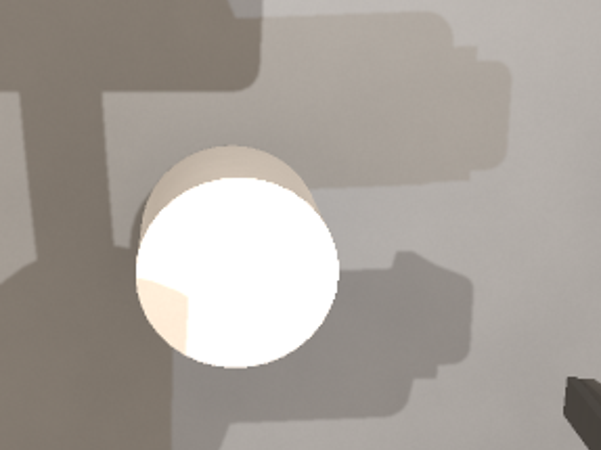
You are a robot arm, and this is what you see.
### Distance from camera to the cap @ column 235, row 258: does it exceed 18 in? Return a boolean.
false

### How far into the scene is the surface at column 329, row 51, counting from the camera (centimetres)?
20.2 cm

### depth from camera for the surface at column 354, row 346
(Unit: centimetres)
22.5 cm

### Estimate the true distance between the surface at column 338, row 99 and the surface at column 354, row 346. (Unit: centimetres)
6.0 cm

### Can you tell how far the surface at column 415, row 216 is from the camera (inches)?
8.5 in

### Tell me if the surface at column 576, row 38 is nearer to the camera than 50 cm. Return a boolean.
true

